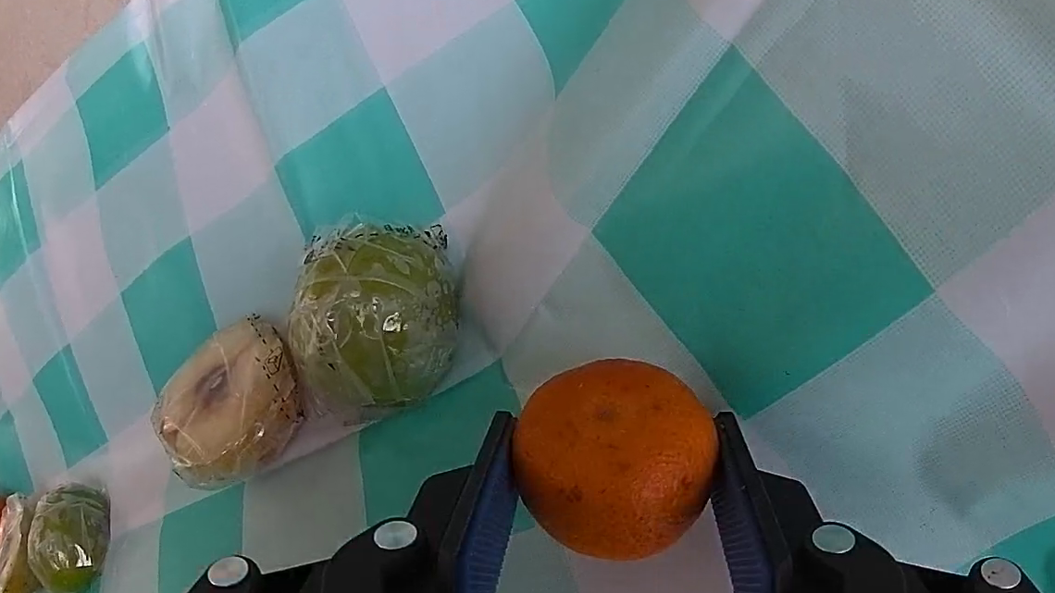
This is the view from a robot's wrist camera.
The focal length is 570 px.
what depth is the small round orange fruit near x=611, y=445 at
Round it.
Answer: 10 centimeters
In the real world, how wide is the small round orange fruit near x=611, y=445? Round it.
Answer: 4 centimeters
